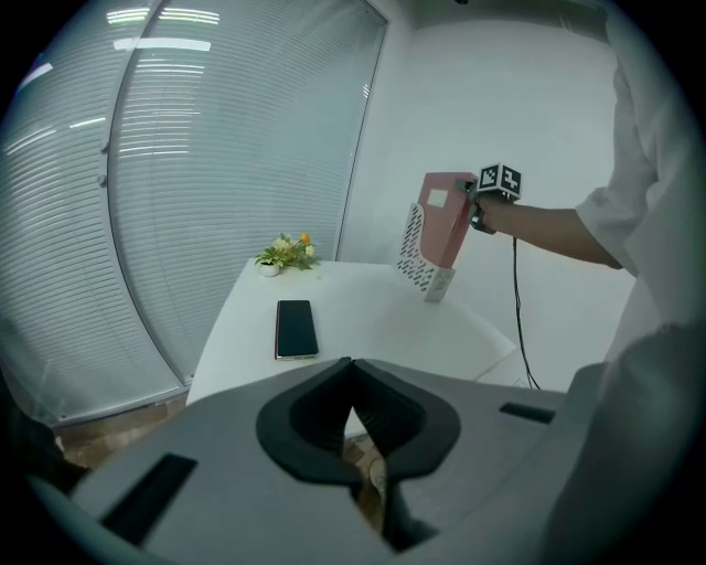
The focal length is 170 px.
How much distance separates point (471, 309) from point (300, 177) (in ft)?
3.145

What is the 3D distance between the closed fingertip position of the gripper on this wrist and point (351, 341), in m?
0.231

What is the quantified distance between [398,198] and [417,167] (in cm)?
22.7

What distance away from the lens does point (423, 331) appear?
40.1cm

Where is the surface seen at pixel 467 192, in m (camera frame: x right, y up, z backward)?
(0.304, 0.234, -0.365)

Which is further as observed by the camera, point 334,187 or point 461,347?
point 334,187

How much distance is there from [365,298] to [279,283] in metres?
0.261

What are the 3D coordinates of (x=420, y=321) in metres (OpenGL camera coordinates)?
(0.188, -0.117, -0.437)

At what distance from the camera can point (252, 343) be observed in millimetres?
267

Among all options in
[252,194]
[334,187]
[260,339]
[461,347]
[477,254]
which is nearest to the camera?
[260,339]

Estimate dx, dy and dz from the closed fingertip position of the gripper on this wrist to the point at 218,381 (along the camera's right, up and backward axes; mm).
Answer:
(-211, -101, -78)

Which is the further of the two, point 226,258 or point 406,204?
point 406,204

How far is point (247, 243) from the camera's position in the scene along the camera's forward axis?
687mm

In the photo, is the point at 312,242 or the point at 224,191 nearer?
the point at 224,191

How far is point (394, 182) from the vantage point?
990 mm

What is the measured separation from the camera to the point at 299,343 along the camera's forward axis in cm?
28.0

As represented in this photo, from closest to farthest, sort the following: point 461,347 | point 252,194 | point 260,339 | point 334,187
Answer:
1. point 260,339
2. point 461,347
3. point 252,194
4. point 334,187

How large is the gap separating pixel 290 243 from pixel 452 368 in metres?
0.616

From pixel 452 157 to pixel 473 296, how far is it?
2.541ft

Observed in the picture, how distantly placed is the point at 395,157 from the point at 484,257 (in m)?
0.841

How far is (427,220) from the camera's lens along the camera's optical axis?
0.570 metres

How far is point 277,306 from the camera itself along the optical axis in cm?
35.9

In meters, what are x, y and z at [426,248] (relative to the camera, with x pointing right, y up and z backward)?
(0.266, 0.113, -0.574)

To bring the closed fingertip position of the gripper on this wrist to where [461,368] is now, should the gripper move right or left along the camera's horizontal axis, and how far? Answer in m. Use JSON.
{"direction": "right", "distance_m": 0.230}

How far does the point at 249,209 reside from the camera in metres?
0.625

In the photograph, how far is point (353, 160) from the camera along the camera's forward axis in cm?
83.6

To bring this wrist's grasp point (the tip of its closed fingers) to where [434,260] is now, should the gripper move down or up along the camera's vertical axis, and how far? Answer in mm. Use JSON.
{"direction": "up", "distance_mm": 118}
